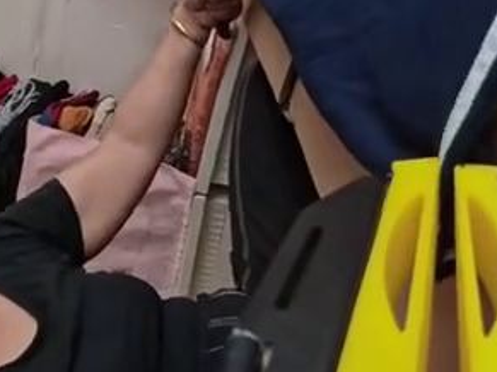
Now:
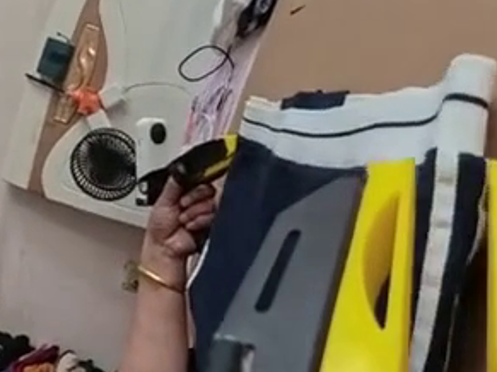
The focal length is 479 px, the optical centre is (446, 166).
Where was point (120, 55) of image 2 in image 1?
out of view
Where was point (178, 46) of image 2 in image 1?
out of view
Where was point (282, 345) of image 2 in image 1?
on the gripper
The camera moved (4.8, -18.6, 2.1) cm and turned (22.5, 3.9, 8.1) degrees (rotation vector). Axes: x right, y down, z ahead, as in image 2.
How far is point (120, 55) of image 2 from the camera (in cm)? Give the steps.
In image 1: out of view, so can't triangulate
Depth ≈ 134.5 cm
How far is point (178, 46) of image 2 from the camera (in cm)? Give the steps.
In image 1: out of view, so can't triangulate
Depth ≈ 141.5 cm
